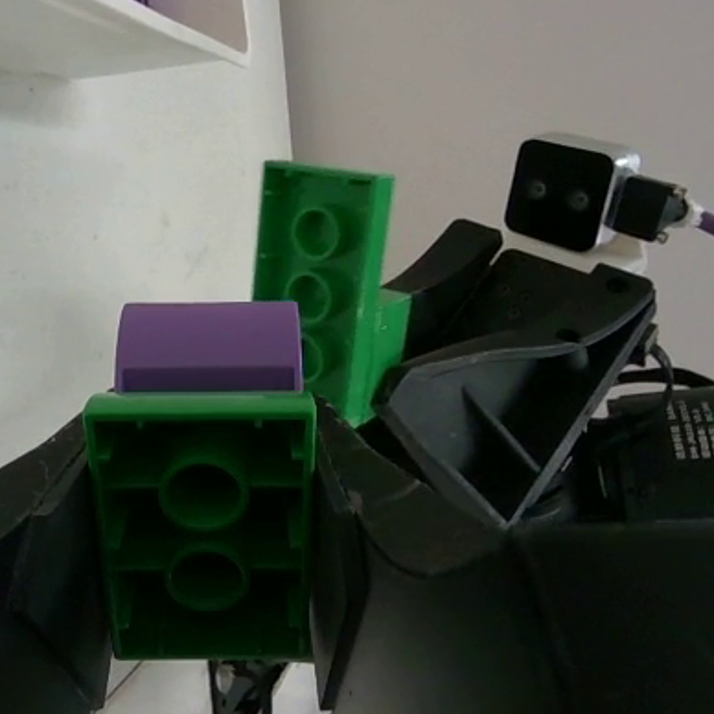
Tell me whether the purple brick at x=179, y=348 needs to go down or up in the image to reach the green brick at x=199, y=473.
1) down
2) up
-> 1
Which horizontal direction must the purple brick at x=179, y=348 itself travel to be centred in the picture?
1) left
2) right
-> 2
For horizontal centring in the photo, must the green brick at x=199, y=473 travel left or right?
1) left
2) right
-> 2
